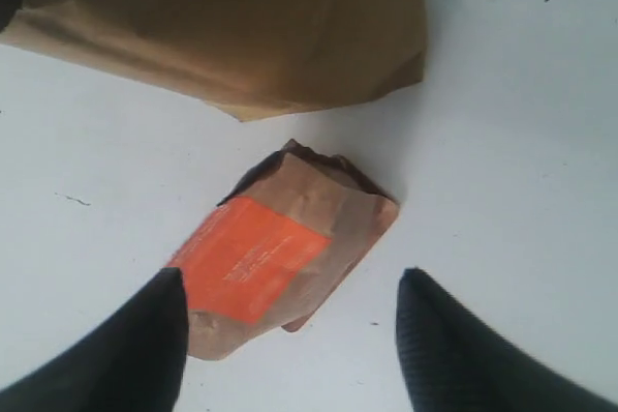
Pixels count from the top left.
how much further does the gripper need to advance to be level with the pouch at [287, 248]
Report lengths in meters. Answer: That'd be 0.131 m.
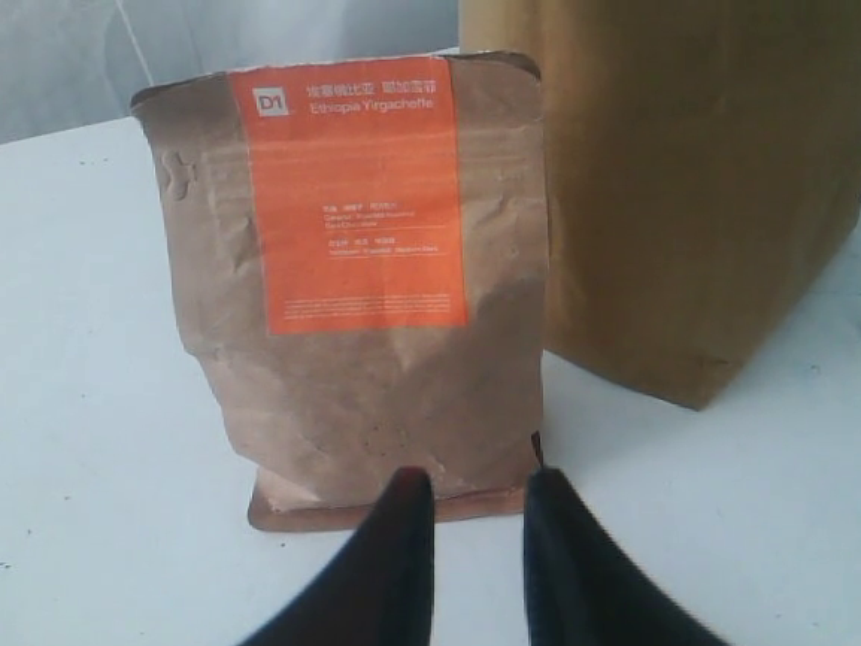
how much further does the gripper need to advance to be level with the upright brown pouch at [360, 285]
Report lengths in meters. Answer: That'd be 0.128 m.
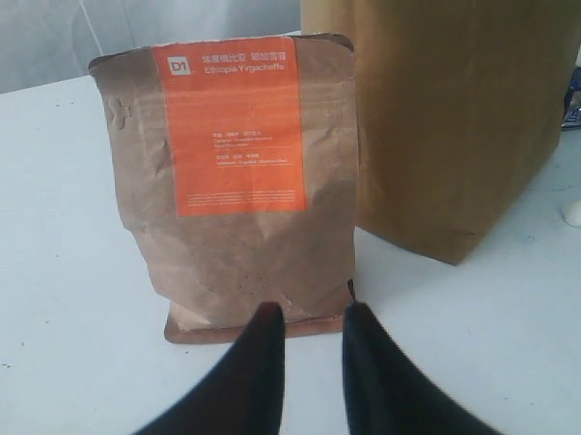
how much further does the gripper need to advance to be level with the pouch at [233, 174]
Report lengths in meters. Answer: That'd be 0.129 m.
